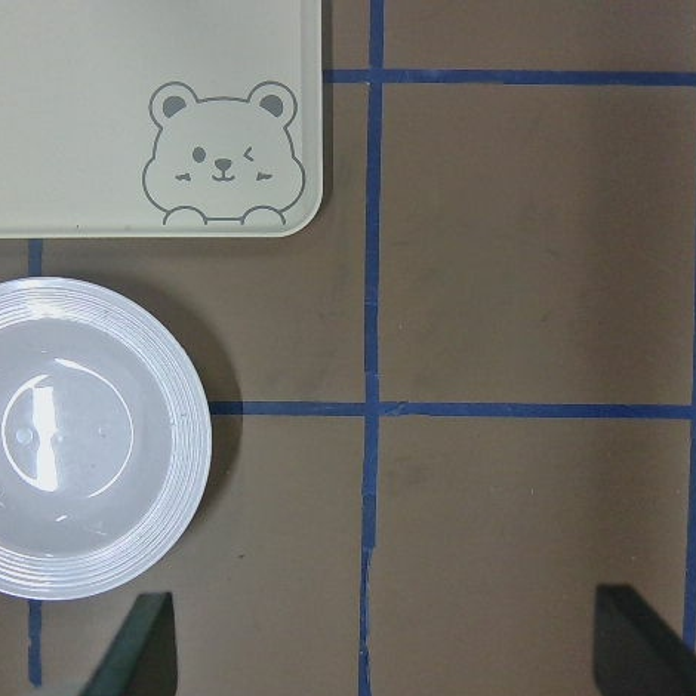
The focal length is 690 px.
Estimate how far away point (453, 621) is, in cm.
51.0
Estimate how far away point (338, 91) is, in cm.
49.7
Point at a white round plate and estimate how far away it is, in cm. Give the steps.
Pixel: (51, 421)
Opposite edges: (48, 279), (48, 599)
Span in the image = 599 - 279 = 320 px
Physical span ≈ 22.3 cm
Depth = focal length × physical span / span in the image = 690 × 22.3 / 320 = 48.1 cm
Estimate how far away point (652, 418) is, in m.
0.505
